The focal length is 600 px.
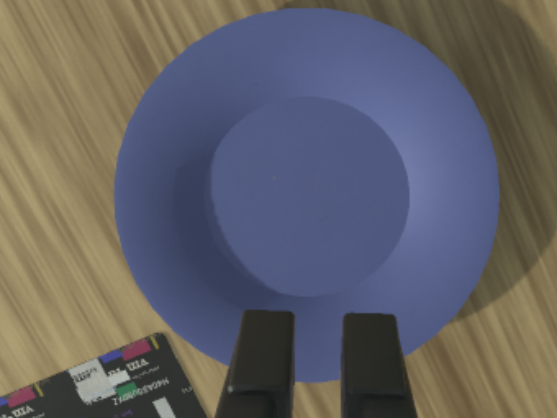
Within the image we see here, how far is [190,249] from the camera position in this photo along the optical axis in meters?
0.231

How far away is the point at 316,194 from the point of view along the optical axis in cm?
22.8

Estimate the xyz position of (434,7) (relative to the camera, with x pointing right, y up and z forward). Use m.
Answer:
(0.057, 0.074, 0.211)

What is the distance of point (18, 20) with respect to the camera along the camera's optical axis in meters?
0.220

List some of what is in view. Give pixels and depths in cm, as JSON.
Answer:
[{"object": "plate", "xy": [305, 184], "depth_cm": 22.7}]

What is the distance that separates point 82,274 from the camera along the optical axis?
24.5 centimetres

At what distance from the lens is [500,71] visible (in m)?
0.216

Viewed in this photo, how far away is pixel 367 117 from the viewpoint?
0.219 m

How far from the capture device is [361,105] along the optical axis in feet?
0.711

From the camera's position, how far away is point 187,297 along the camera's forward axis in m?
0.232
